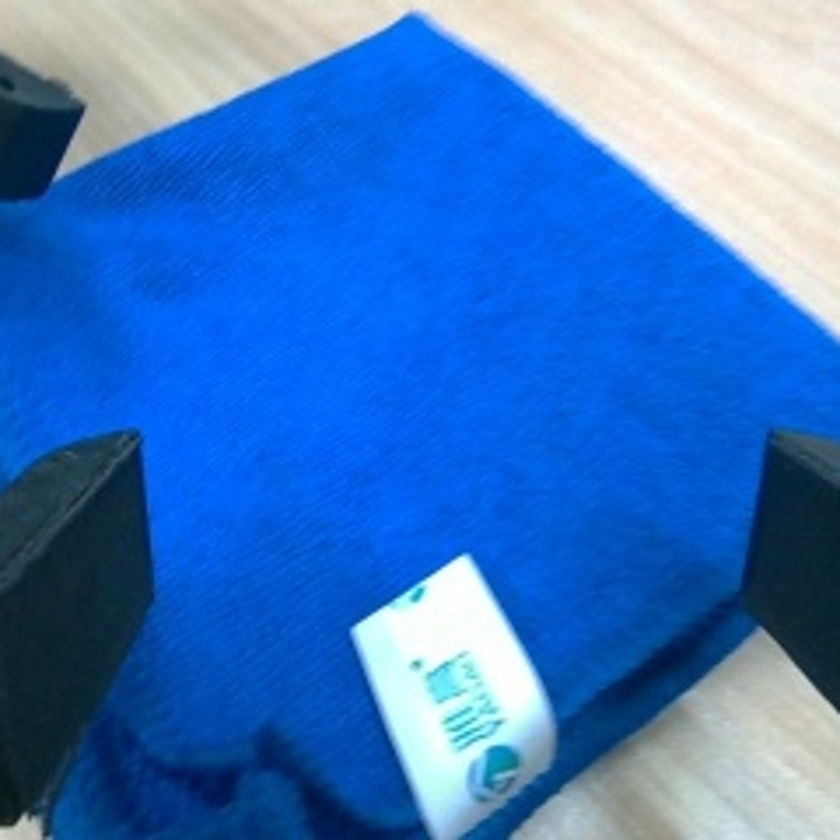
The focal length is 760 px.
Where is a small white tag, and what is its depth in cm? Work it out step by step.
Position in the image: (453, 680)
Edges: (390, 731), (528, 662)
Apparent size = sqrt((528 - 390)^2 + (731 - 662)^2) = 154 px
Real size ≈ 2.0 cm
Depth = focal length * real size / apparent size = 760 * 2.0 / 154 = 9.9 cm
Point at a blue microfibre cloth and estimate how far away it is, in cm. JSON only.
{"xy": [439, 358], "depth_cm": 14.0}
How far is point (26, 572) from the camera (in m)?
0.066
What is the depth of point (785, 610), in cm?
8.6
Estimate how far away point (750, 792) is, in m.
0.116
